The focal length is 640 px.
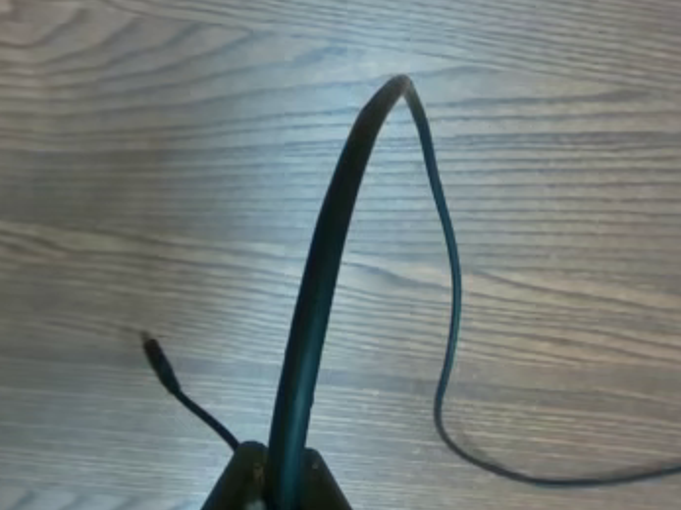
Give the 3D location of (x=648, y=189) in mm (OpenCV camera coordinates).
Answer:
(192, -41, 415)

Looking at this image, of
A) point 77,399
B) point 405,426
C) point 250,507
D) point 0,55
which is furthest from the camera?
point 405,426

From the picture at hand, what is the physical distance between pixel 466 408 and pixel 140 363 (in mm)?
205

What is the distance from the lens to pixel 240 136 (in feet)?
1.19

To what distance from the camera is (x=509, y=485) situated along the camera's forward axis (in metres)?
0.43

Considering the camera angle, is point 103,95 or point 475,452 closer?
point 103,95

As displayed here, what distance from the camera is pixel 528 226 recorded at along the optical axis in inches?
15.89

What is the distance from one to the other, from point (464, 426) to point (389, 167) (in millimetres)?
172

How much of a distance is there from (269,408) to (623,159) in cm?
26.7

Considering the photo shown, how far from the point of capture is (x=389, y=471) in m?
0.41

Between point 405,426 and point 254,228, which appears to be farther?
point 405,426

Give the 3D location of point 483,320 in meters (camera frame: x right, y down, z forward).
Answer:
(0.088, 0.041, 0.407)

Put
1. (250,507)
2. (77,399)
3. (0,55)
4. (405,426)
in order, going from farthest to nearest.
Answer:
(405,426), (77,399), (0,55), (250,507)

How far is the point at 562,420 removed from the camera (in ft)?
1.40

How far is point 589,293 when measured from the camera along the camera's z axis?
16.45 inches

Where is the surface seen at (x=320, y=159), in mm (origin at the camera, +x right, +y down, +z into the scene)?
(-12, -56, 374)

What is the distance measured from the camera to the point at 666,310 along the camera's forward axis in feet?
1.41

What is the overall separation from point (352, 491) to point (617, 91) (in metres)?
0.30

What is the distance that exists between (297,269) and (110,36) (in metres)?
0.17

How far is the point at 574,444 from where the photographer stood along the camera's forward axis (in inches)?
16.98

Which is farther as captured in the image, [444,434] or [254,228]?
[444,434]

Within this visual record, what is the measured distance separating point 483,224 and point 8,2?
11.80 inches

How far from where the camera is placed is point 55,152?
346 millimetres
